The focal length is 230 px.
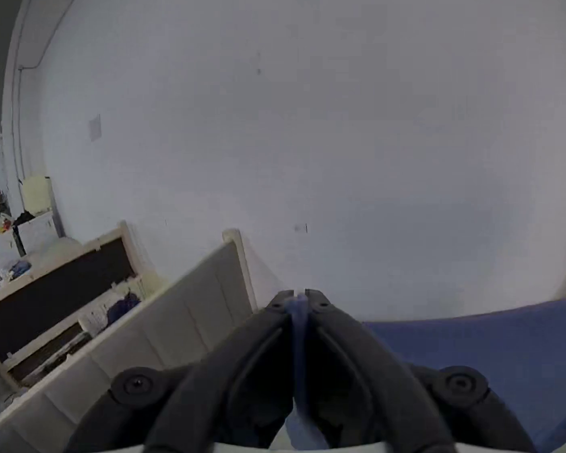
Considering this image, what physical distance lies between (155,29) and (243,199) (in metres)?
0.926

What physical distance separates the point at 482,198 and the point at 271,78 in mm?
767

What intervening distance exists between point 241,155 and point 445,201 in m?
0.689

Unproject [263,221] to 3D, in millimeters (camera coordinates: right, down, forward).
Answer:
(-70, -19, 840)

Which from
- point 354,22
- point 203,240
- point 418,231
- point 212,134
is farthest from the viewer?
point 203,240

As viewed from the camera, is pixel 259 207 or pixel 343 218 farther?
pixel 259 207

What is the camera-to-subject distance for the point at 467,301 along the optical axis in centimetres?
65.1

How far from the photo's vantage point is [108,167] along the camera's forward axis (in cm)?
114.8

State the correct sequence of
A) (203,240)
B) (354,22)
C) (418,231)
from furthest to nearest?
(203,240), (418,231), (354,22)

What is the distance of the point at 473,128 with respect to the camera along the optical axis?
1.491 ft

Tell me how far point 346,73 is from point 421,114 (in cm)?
24.5

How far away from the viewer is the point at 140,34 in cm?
71.4

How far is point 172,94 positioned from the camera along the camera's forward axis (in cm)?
77.9

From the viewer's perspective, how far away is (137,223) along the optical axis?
3.924ft

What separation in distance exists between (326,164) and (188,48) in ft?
2.363

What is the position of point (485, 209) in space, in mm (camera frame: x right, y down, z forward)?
(626, -31, 526)

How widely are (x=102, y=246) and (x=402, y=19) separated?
1.695 meters

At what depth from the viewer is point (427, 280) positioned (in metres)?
0.686

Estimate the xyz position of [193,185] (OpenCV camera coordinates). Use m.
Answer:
(-0.379, -0.165, 0.909)

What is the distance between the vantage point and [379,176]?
2.054 feet

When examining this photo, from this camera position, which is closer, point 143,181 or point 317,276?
point 317,276

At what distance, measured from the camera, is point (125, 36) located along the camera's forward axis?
2.458ft

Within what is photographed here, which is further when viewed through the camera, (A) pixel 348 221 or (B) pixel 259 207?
(B) pixel 259 207
